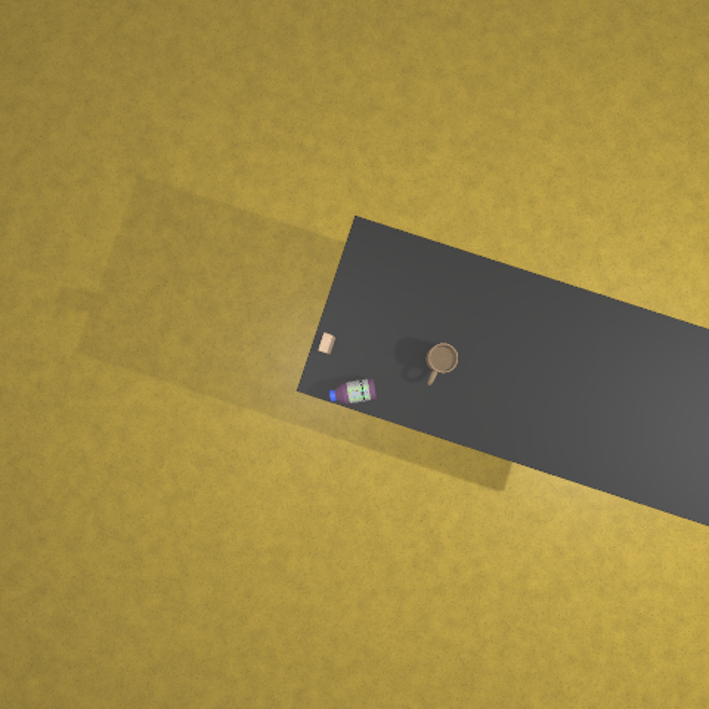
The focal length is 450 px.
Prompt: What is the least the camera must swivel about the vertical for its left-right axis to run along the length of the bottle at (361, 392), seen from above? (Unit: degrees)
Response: 10 deg

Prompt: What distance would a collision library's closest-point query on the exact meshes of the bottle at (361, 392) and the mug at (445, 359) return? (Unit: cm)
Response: 13.9 centimeters

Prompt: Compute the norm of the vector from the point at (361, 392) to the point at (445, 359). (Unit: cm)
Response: 24.7 centimeters

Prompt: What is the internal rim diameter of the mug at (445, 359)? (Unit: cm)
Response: 6.9 centimeters

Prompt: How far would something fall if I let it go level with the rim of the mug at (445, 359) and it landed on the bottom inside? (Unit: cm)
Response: 6.0 centimeters

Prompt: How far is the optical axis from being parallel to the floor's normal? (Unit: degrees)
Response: 4 deg

